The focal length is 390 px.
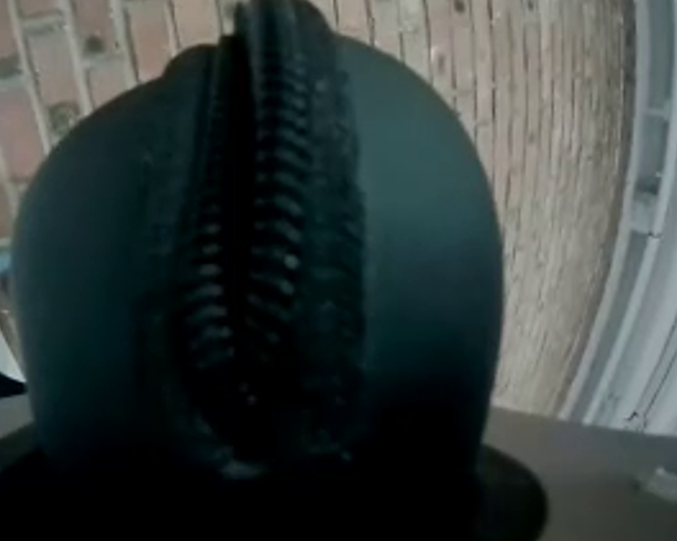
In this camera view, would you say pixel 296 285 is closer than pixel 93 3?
Yes

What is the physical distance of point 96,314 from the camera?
0.221ft

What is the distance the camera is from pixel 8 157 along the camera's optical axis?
1.032ft

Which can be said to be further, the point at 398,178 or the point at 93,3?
the point at 93,3

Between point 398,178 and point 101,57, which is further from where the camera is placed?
point 101,57

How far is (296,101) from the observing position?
0.073 m

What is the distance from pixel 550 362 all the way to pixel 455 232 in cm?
163.3

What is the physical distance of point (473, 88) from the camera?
2.217 feet

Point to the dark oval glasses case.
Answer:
[432, 278]

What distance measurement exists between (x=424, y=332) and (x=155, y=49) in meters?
0.440

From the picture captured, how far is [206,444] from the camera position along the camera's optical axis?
0.240 feet

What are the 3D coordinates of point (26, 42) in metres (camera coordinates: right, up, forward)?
(-0.322, 0.238, 0.273)

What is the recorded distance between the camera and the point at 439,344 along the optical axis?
0.086 m

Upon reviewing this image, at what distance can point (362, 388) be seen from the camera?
0.260 ft

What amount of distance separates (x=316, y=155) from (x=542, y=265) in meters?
1.171

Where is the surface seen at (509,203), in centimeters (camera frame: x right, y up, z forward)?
(38.5, 13.7, 87.7)

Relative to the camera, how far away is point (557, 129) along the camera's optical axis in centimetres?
89.7
